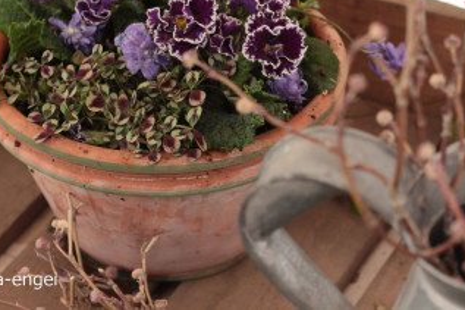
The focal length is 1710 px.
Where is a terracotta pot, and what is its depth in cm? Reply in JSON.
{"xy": [147, 187], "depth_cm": 107.3}
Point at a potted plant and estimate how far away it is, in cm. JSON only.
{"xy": [138, 83], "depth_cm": 112.2}
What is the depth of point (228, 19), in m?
1.086
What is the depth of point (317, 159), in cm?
84.3
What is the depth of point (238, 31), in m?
1.100
